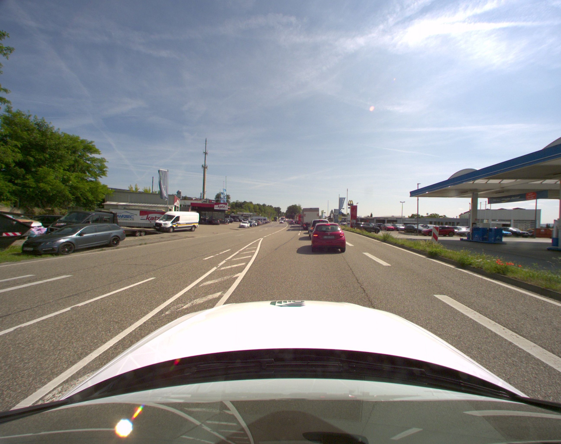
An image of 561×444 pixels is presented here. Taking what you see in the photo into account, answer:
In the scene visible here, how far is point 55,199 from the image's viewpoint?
21489 millimetres

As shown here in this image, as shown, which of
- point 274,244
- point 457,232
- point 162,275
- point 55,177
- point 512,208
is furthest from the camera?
point 512,208

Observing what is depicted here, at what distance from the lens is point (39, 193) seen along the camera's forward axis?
1944 cm

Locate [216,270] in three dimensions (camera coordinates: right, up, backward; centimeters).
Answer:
(-218, -156, -669)

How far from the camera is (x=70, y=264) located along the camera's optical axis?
317 inches

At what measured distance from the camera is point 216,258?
898 cm

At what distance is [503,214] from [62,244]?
90093mm

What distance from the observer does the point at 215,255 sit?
9.77 meters

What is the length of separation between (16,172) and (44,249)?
15.2 meters

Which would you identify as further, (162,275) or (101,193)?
(101,193)

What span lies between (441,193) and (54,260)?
104 feet

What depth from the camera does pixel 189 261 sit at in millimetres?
8249

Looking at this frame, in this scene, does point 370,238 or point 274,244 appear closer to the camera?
point 274,244

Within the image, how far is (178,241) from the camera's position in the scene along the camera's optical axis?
17.7m

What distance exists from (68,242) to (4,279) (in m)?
5.85

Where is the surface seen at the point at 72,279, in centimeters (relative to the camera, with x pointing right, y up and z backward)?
(-599, -164, -592)

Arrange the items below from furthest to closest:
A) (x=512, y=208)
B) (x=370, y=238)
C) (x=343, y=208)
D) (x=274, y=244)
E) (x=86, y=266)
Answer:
1. (x=512, y=208)
2. (x=343, y=208)
3. (x=370, y=238)
4. (x=274, y=244)
5. (x=86, y=266)

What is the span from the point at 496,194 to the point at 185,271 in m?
31.1

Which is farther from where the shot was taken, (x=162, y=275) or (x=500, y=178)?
(x=500, y=178)

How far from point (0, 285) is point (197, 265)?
15.4 ft

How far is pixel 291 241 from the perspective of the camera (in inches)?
650

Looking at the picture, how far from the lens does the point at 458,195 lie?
24.6 meters

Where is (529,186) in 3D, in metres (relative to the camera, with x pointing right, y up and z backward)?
(21.78, 2.95, -18.62)
